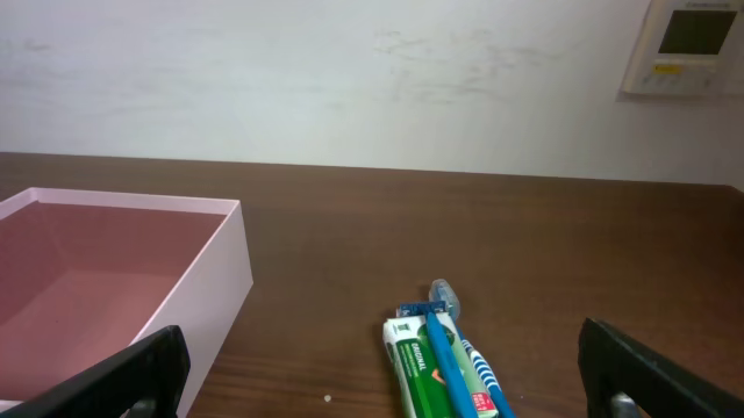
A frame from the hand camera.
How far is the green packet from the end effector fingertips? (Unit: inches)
Approximately 6.8 inches.
